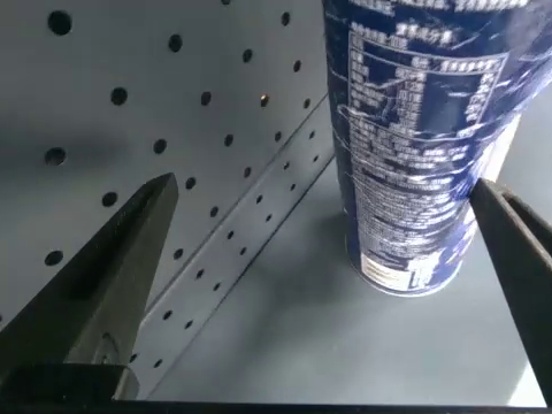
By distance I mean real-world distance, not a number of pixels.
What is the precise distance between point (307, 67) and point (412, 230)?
0.099 meters

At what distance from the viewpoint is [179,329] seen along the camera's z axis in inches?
7.77

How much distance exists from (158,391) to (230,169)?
0.128 metres

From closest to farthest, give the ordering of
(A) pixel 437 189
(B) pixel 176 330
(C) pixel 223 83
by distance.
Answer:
1. (A) pixel 437 189
2. (C) pixel 223 83
3. (B) pixel 176 330

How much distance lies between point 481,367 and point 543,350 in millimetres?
110

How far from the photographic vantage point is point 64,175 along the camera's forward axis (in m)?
0.111

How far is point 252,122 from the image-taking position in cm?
17.0

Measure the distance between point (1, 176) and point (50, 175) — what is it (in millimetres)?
12

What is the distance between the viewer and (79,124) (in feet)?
0.355

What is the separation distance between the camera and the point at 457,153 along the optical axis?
9.7 cm

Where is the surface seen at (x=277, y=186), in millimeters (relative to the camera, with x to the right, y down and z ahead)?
(1, -11, 214)

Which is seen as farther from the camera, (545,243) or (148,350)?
(148,350)

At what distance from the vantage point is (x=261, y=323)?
0.692 feet

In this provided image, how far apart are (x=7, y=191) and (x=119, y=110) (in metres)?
0.037

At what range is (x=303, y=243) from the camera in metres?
0.229

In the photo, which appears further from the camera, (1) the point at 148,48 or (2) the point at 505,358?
(2) the point at 505,358

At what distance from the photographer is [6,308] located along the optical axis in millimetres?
116

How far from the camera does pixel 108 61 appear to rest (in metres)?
0.106

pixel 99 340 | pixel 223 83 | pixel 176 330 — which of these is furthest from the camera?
pixel 176 330

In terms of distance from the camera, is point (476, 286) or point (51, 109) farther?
point (476, 286)

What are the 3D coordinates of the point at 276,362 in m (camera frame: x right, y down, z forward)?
(0.000, 0.083, 0.199)

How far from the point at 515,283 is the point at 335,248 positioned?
5.12 inches

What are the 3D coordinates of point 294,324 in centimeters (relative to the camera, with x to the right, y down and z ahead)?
(1.1, 6.5, 20.7)
